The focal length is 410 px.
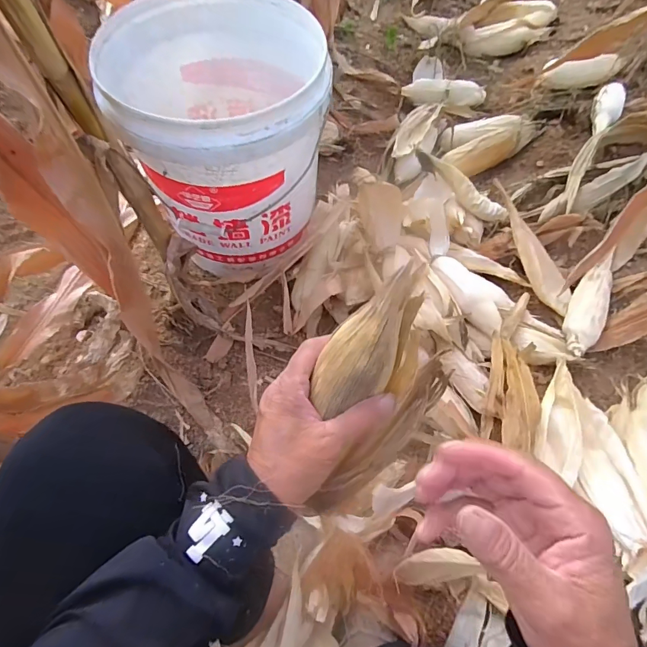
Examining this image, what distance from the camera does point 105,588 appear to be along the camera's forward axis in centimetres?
24.6

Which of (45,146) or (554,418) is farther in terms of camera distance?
(554,418)

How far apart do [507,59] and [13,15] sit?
1225mm

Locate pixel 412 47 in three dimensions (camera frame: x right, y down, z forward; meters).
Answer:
(0.258, -0.799, 1.193)

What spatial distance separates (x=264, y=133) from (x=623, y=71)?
0.990 meters

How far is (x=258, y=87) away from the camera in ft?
2.420

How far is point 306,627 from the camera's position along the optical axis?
491 mm

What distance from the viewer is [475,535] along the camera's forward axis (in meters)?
0.192

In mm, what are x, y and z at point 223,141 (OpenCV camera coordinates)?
(-120, -217, 491)

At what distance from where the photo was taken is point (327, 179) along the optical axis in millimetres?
944

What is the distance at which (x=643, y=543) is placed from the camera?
0.452 metres

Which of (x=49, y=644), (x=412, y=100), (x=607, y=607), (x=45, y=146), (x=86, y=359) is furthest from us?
(x=412, y=100)

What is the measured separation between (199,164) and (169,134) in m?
0.050

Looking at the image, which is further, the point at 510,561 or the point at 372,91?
the point at 372,91

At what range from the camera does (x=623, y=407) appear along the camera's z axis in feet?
1.902

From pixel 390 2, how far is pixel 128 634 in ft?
5.281

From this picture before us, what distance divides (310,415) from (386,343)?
0.243ft

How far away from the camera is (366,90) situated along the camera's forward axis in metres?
1.062

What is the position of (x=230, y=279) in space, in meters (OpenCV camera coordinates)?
(-0.168, -0.079, 0.739)

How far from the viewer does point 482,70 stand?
3.837 feet

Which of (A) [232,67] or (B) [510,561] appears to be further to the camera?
(A) [232,67]

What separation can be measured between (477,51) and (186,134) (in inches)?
42.46

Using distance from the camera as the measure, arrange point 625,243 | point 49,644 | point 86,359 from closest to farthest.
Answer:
point 49,644 → point 86,359 → point 625,243
